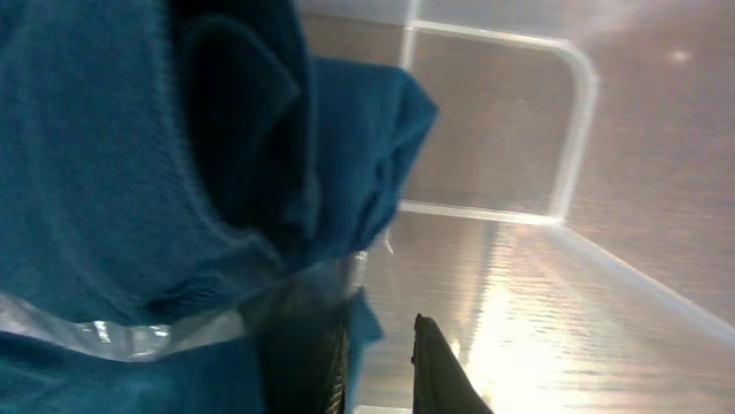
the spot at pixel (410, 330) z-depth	0.172 m.
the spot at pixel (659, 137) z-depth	0.158 m.
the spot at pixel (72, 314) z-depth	0.081 m.
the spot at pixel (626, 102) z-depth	0.155 m.
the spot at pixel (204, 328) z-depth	0.086 m.
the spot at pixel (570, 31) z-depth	0.146 m.
